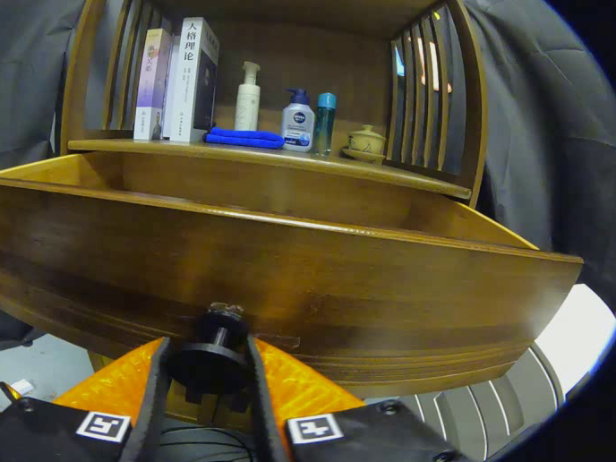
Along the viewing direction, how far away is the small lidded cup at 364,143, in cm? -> 54.1
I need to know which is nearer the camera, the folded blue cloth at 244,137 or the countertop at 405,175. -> countertop
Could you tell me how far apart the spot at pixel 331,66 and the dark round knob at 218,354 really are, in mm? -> 673
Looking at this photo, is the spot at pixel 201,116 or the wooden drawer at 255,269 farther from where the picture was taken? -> spot at pixel 201,116
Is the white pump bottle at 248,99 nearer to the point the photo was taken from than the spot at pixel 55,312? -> No.
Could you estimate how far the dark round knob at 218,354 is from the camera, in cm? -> 10.9
